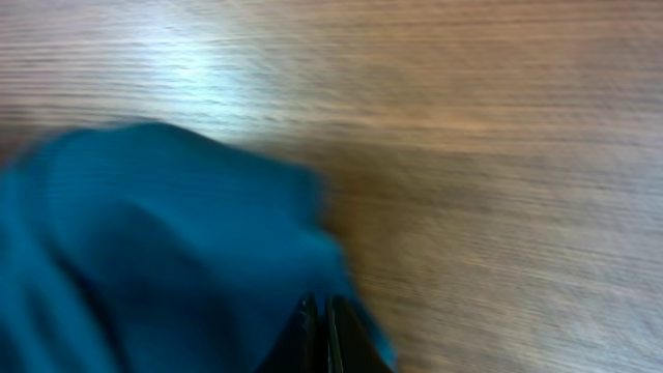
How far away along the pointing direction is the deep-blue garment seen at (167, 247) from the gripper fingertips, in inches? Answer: 2.1 inches.
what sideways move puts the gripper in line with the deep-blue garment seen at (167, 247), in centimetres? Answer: Left 7.2 centimetres.
